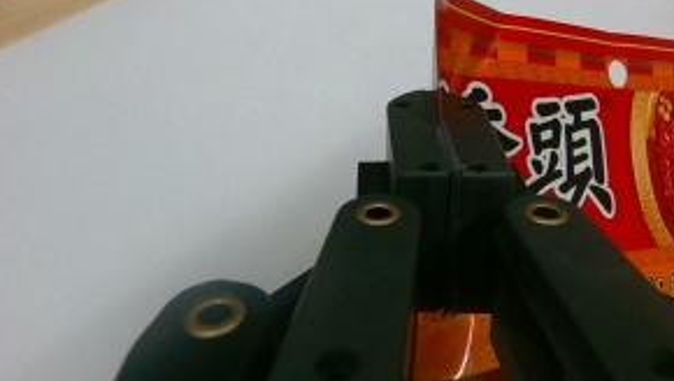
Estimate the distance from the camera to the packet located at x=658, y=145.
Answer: 13.1 cm
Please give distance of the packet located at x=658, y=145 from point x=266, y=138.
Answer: 18.1 cm
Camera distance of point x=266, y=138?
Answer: 26.1 cm
